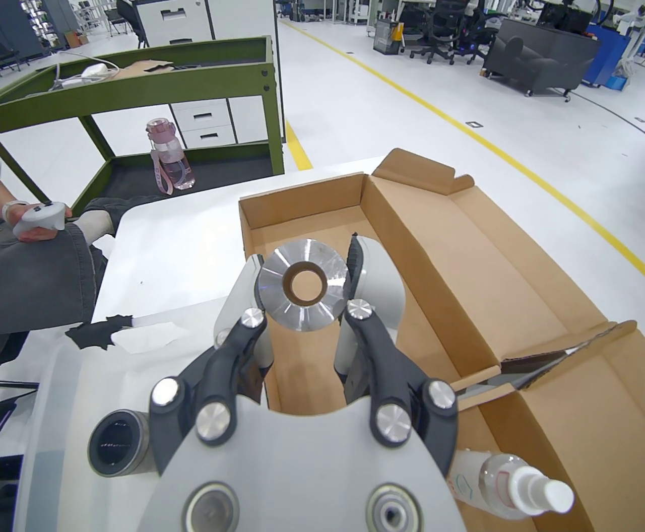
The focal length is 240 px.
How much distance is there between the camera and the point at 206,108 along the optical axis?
1552 mm

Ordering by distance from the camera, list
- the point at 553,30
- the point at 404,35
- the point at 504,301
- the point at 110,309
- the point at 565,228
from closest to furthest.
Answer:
the point at 504,301
the point at 110,309
the point at 565,228
the point at 553,30
the point at 404,35

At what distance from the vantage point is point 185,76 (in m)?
0.435

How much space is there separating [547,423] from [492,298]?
0.127 meters

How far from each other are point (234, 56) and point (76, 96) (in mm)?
407

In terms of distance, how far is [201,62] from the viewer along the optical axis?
0.641 meters

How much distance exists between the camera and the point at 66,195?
1.499 meters

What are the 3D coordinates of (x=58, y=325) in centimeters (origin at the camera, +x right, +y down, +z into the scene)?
(-45.8, 12.6, 40.3)

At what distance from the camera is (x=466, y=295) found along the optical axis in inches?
10.10

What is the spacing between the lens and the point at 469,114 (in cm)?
202.3

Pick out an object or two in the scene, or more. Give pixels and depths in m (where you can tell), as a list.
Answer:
- silver metal disc (303, 285)
- green cart (152, 85): 0.437 m
- box floor (313, 363): 0.282 m

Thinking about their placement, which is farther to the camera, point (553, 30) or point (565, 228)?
point (553, 30)

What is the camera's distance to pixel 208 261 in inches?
15.31

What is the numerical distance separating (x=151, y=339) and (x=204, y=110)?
69.35 inches

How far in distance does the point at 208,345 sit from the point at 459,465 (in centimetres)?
27.6

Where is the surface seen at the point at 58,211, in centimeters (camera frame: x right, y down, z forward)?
(-47.1, -8.0, 41.8)

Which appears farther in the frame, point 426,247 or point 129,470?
point 426,247

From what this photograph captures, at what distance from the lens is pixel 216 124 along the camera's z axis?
1.634 m
